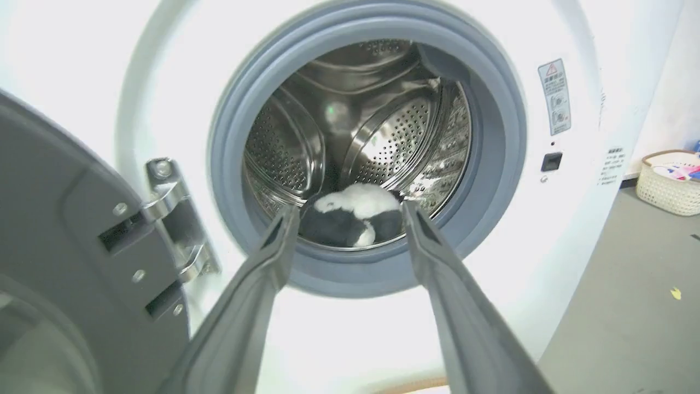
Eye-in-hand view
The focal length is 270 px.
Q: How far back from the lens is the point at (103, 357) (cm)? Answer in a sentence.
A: From the lens, the point at (103, 357) is about 18.9 cm away.
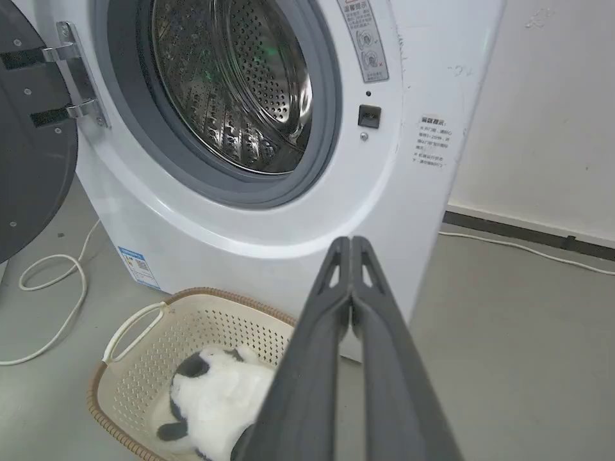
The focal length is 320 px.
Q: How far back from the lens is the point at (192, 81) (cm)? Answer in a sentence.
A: From the lens, the point at (192, 81) is about 55.7 cm away.
